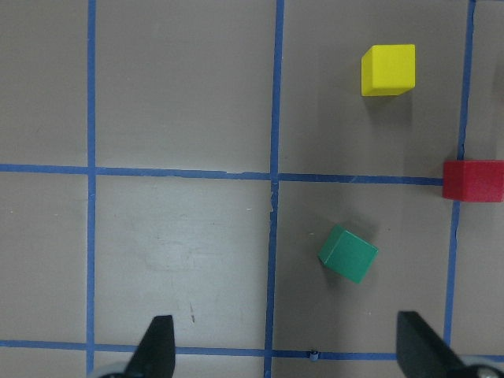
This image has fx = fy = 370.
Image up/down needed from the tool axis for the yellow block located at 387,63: up
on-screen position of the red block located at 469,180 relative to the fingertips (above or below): above
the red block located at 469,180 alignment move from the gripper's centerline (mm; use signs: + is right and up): 238, 38
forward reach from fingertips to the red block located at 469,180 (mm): 276
